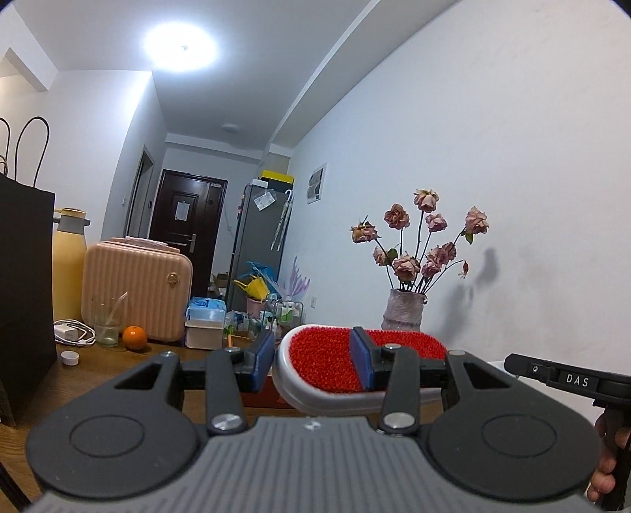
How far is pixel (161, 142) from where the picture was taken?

382.2 cm.

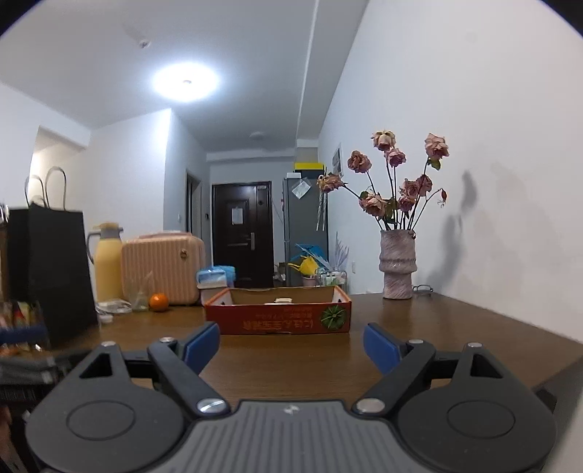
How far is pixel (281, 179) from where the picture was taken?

501.9 cm.

